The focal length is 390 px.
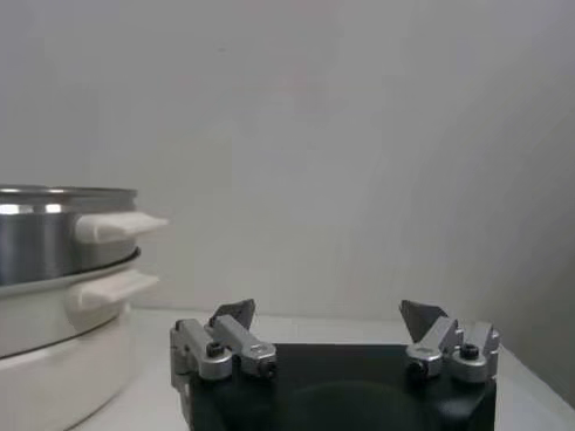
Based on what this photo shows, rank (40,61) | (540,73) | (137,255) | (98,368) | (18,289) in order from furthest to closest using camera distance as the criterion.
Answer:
(40,61)
(540,73)
(137,255)
(98,368)
(18,289)

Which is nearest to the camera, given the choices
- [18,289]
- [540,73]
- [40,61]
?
[18,289]

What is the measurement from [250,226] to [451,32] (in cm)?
48.1

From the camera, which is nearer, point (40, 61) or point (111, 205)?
point (111, 205)

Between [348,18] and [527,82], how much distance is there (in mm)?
326

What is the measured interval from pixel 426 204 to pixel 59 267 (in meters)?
0.557

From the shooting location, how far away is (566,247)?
66.3cm

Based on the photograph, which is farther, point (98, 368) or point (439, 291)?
point (439, 291)

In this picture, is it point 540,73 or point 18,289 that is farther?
point 540,73

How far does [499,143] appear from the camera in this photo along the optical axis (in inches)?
25.72

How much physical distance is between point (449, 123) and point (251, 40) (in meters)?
0.370

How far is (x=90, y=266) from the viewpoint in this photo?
1.198 ft

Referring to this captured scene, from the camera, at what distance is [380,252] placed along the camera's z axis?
27.10 inches

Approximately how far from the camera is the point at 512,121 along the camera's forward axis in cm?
64.8

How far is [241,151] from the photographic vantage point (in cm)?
69.2

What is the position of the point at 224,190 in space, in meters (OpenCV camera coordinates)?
(-0.112, -0.045, 0.701)

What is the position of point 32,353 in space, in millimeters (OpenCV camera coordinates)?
(-212, 114, 332)

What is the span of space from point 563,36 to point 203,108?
2.060 ft

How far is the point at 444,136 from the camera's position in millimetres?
660

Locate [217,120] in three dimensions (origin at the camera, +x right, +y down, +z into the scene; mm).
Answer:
(-122, -167, 691)

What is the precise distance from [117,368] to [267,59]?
521 millimetres

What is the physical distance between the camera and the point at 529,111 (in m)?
0.644

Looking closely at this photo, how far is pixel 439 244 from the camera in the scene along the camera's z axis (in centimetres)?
67.9
